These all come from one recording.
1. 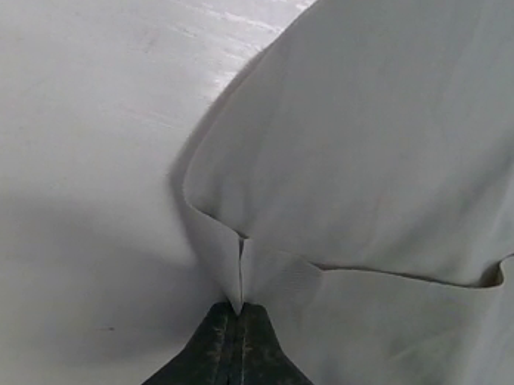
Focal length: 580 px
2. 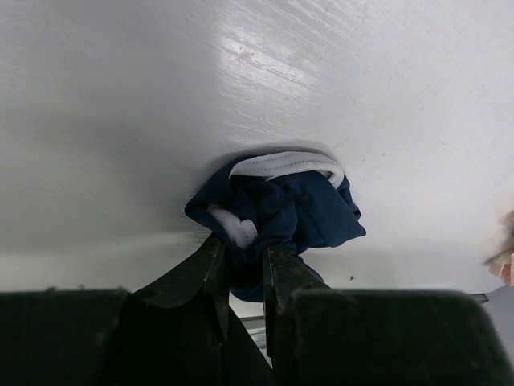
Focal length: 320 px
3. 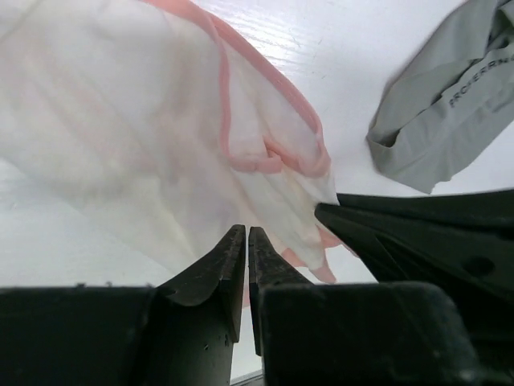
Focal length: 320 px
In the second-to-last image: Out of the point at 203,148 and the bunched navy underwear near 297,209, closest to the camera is the point at 203,148.
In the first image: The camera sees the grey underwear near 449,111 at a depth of 13.7 cm.
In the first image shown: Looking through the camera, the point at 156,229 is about 12.7 cm away.
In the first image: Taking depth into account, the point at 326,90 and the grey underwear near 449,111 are 3.3 cm apart.
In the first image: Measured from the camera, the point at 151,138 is 11.6 cm away.
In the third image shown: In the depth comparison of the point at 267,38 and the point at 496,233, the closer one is the point at 496,233.
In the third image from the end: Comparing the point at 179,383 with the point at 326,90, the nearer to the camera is the point at 179,383.
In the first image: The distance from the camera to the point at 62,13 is 10.0 cm.
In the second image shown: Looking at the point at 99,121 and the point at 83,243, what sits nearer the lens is the point at 99,121.
